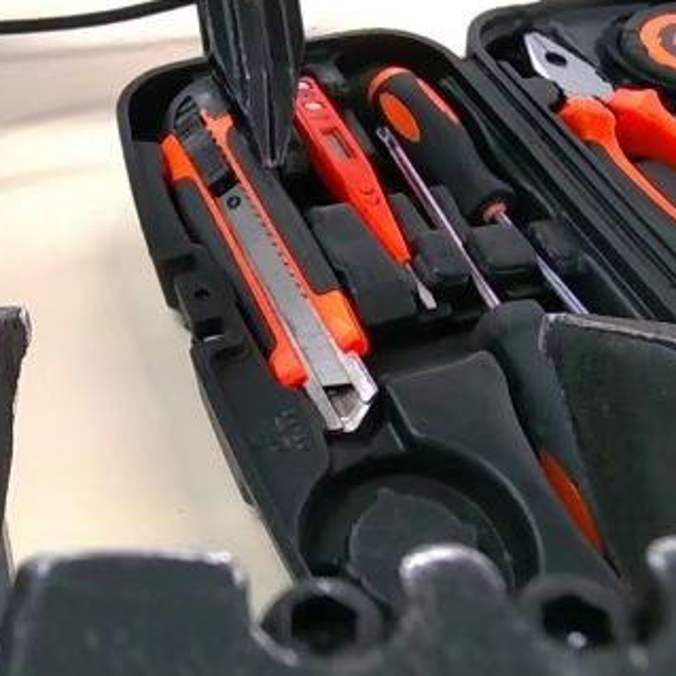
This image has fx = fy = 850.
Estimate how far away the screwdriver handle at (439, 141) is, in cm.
30.9
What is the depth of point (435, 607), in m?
0.05
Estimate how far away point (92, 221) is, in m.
0.31
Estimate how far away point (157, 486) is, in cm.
24.0
